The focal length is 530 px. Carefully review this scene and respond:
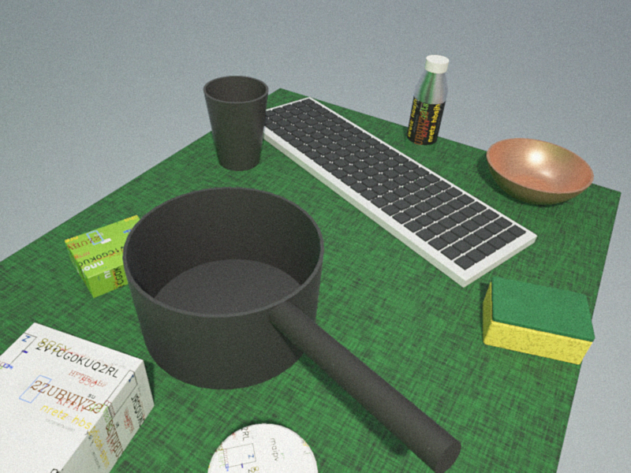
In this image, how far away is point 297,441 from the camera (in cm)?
32.2

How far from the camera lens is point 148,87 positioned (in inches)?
97.72

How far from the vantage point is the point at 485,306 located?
53.3cm

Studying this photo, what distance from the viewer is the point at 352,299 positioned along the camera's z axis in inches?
21.51

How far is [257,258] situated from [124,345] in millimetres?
161

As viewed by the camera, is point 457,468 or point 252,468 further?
point 457,468

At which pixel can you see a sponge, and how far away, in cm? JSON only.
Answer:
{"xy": [537, 320], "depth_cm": 48.4}

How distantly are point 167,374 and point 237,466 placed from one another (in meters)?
0.178

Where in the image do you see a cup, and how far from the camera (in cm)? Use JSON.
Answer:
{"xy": [237, 119], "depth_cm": 65.9}

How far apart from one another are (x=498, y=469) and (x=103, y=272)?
39.2 centimetres

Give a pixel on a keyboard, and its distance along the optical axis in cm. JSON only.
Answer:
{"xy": [397, 191], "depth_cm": 67.0}

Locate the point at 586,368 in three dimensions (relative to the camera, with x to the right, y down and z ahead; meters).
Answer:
(0.691, 0.337, 1.358)

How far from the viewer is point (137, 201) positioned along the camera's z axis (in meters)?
0.654

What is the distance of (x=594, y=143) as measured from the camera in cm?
229.2

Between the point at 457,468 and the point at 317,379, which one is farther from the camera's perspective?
the point at 317,379

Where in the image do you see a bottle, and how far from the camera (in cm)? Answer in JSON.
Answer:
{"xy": [427, 106], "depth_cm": 73.2}

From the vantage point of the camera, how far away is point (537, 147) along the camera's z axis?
74.3cm

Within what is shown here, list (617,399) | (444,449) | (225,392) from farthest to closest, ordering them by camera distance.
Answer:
(617,399) → (225,392) → (444,449)

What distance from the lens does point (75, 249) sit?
0.539m

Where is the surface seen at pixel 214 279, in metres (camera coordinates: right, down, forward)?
(-0.104, 0.045, 0.552)

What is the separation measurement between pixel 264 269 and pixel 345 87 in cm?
218.0
